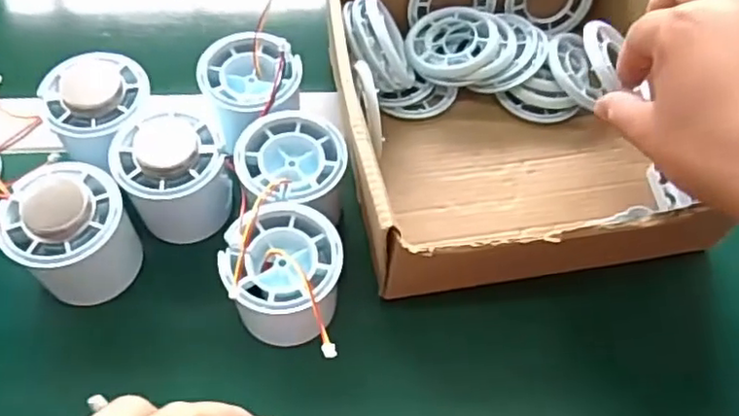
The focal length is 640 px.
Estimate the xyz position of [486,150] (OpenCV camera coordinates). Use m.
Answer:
(0.071, -0.035, 0.387)

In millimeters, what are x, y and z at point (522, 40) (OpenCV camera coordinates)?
(95, -104, 399)

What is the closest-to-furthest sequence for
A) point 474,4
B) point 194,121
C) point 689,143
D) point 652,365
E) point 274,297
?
1. point 689,143
2. point 274,297
3. point 194,121
4. point 652,365
5. point 474,4

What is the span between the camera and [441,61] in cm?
39.2

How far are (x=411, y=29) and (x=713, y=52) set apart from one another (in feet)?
0.66

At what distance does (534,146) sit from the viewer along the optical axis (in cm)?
39.0

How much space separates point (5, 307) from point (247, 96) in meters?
0.17

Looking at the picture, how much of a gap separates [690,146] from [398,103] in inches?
7.25

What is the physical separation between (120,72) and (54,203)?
0.273ft

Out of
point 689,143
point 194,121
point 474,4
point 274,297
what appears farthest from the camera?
point 474,4

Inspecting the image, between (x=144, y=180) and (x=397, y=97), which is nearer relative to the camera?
(x=144, y=180)

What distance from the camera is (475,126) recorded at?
0.40m

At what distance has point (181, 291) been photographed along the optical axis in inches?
13.53

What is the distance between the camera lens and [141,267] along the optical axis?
0.34m

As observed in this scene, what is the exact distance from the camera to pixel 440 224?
35.8 cm

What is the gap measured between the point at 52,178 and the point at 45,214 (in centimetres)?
1.8

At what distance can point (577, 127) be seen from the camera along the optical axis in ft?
1.31

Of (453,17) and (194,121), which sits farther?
(453,17)

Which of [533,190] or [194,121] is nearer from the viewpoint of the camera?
[194,121]

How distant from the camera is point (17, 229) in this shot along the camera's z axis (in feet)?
0.96

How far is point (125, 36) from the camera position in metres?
0.43

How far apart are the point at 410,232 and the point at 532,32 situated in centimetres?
15.6

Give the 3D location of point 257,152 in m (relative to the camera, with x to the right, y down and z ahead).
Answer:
(-0.057, -0.028, 0.325)
